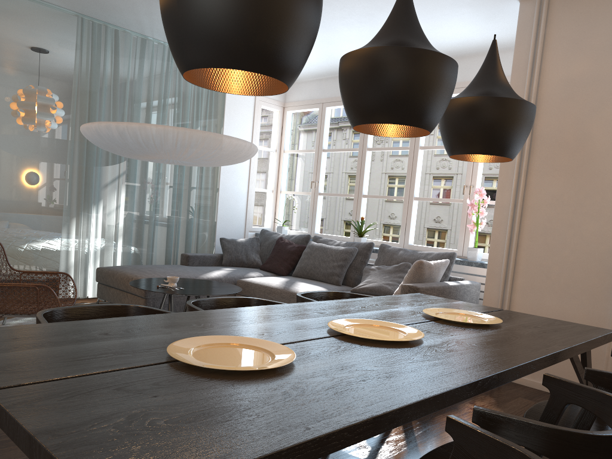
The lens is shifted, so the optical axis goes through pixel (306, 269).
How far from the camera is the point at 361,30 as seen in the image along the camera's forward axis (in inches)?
188

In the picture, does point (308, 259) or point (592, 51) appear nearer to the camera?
point (592, 51)

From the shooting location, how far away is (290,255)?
225 inches

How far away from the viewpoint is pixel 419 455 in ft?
8.30

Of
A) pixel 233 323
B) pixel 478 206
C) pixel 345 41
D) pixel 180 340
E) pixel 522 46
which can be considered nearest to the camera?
pixel 180 340

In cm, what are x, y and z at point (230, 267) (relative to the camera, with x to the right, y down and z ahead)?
(-84, -2, 591)

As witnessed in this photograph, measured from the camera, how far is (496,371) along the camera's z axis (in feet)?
5.15

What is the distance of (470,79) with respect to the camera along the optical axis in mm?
5143

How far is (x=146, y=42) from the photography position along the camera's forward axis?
5.47m

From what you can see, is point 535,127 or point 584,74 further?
point 535,127

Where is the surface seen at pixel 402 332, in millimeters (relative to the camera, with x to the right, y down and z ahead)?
(364, 239, 1994)

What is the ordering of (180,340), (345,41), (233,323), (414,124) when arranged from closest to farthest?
(180,340) < (414,124) < (233,323) < (345,41)

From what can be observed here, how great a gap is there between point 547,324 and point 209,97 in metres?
4.81

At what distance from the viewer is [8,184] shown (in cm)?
473

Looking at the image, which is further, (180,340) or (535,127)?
(535,127)

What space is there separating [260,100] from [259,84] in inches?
212

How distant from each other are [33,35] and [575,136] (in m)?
4.56

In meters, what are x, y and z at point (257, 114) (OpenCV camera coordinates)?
(-0.61, -1.94, 6.63)

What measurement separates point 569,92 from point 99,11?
4.10 meters

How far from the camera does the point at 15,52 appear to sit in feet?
15.2

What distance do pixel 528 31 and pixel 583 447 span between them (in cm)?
354

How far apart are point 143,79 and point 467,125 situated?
428 centimetres

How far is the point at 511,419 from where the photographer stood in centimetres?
122
